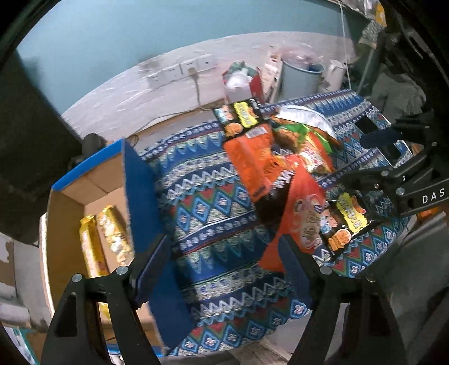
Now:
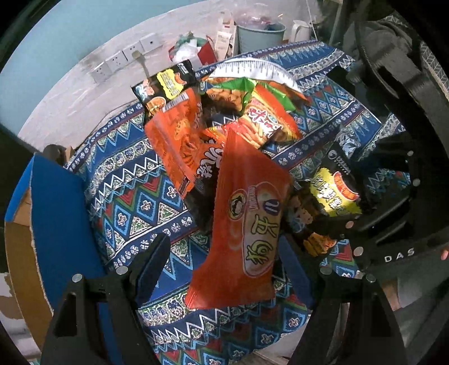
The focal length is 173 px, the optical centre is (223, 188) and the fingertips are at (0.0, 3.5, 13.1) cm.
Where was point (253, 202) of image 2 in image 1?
[308, 204]
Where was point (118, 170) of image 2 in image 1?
[199, 171]
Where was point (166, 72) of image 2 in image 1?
[241, 104]
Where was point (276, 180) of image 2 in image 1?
[320, 195]
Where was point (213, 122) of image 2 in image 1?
[274, 151]
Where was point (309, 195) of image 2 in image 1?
[335, 208]
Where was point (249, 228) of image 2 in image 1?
[305, 219]
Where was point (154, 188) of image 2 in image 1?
[229, 190]
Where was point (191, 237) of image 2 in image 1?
[255, 228]
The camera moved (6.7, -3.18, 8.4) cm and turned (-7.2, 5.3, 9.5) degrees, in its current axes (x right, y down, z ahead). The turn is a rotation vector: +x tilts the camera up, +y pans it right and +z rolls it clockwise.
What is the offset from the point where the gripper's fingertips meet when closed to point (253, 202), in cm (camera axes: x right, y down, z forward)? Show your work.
In image 1: (308, 204)
Lens distortion: too large to triangulate
Depth ~ 12.3 cm
Right of the camera = (x - centre x) * depth / focal length = (253 - 223) * 12.3 / 173 = 2.1 cm
Down from the camera = (y - centre y) * depth / focal length = (202 - 188) * 12.3 / 173 = 1.0 cm
From the fingertips = (right, down, depth) - fingertips = (2.1, 1.0, 12.3) - (0.0, 3.5, 13.1) = (2.1, -2.5, -0.8) cm
Between the fingers? no
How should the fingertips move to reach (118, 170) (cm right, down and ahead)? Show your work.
In image 1: (199, 171)
Lens distortion: too large to triangulate
Depth ~ 20.5 cm
Right of the camera ~ -14.4 cm
Down from the camera ~ -2.6 cm
From the fingertips = (right, down, depth) - fingertips = (-14.4, -2.6, 20.5) - (0.0, 3.5, 13.1) = (-14.4, -6.1, 7.4) cm
Between the fingers? no
